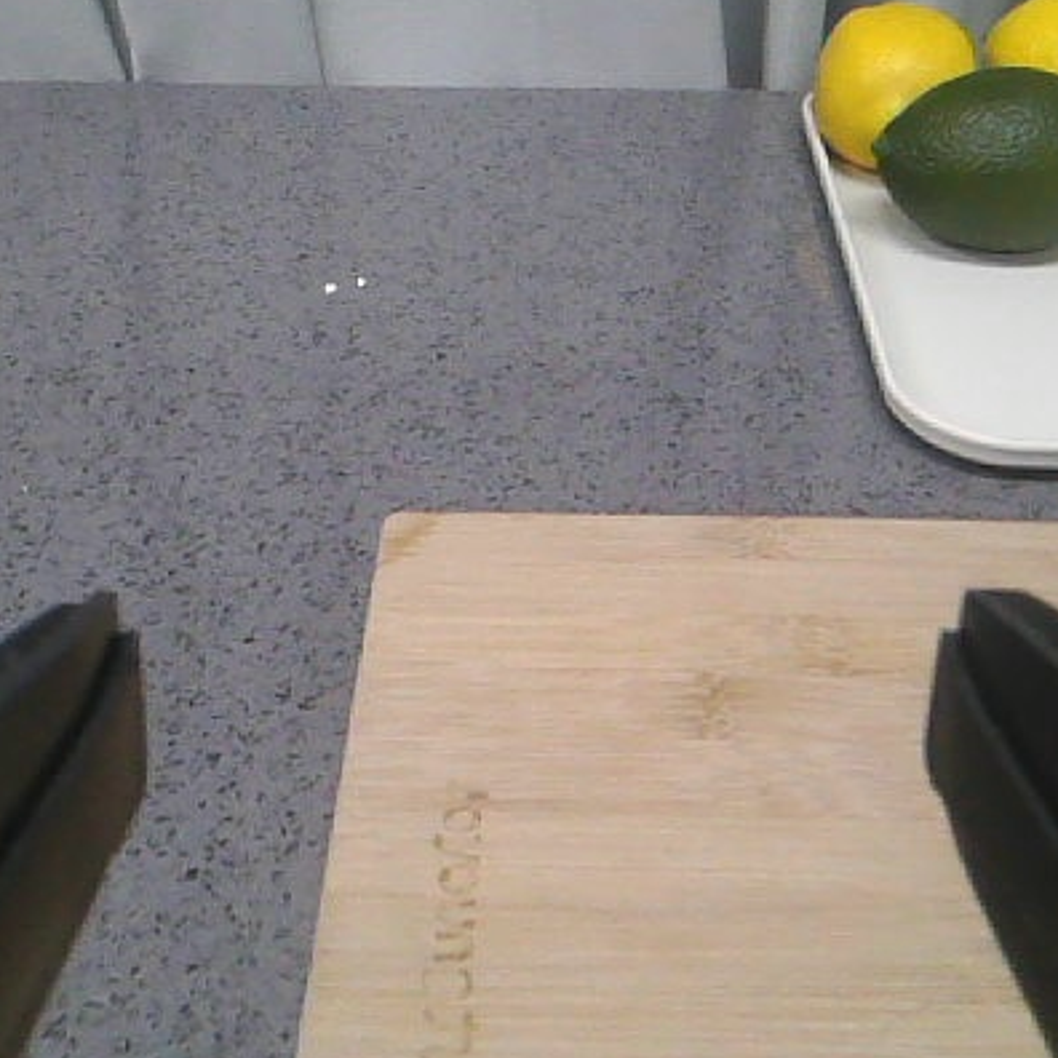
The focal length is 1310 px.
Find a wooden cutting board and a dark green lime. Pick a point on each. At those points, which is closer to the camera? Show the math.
Wooden cutting board: pixel (642, 840), depth ~ 26.7 cm
Dark green lime: pixel (1003, 158), depth ~ 44.9 cm
Depths: 26.7 < 44.9
Closer: wooden cutting board
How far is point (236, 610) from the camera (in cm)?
34.2
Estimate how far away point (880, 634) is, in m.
0.314
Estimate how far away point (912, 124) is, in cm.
46.8
